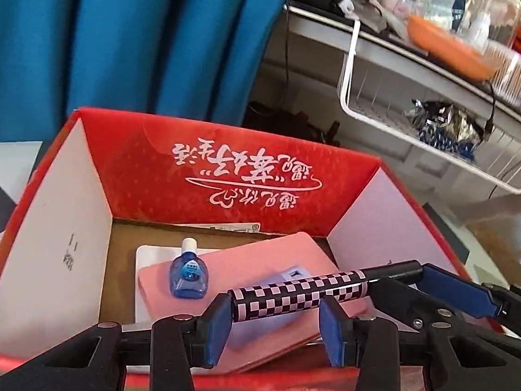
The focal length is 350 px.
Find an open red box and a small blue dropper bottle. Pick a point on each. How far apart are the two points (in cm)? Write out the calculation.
Open red box: at (51, 232), depth ≈ 18.1 cm
Small blue dropper bottle: at (188, 273), depth ≈ 25.0 cm
Difference across the image ≈ 8.1 cm
Depth difference = 25.0 − 18.1 = 6.9 cm
Distance = √(difference across the image² + depth difference²) = √(8.1² + 6.9²) = 10.6 cm
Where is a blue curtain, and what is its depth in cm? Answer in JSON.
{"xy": [96, 25], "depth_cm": 28.6}
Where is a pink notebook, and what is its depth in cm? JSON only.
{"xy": [262, 261], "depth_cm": 30.7}
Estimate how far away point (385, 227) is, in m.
0.32
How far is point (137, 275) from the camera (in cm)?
26.9
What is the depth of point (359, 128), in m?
0.98
